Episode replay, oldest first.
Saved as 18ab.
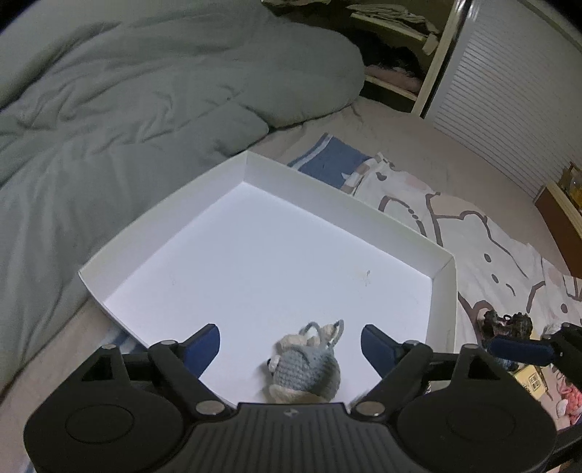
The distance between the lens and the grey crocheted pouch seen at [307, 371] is 0.171 metres.
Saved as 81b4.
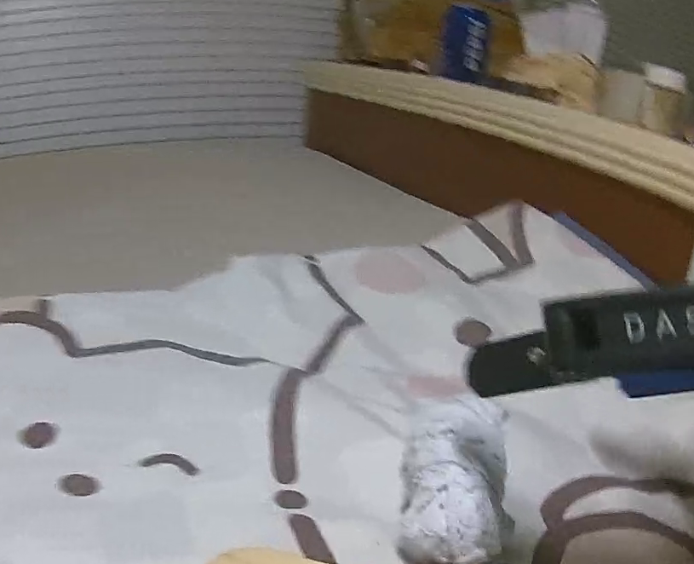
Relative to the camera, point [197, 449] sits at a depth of 0.283 metres.
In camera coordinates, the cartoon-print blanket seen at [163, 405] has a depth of 0.312 metres.
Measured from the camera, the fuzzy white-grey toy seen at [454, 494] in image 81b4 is 0.225 metres away.
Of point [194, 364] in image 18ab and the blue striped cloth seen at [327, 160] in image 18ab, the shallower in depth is point [194, 364] in image 18ab.
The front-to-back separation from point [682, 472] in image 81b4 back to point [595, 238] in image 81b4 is 0.186 metres.
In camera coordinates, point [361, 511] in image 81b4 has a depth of 0.257 metres.
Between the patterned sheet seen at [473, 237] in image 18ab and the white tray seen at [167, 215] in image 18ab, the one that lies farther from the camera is the patterned sheet.
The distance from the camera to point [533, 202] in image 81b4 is 0.559 metres.
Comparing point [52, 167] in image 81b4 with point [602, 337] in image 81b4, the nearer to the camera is point [602, 337] in image 81b4.
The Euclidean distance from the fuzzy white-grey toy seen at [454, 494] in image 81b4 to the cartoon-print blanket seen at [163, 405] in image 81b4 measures 0.161 metres.
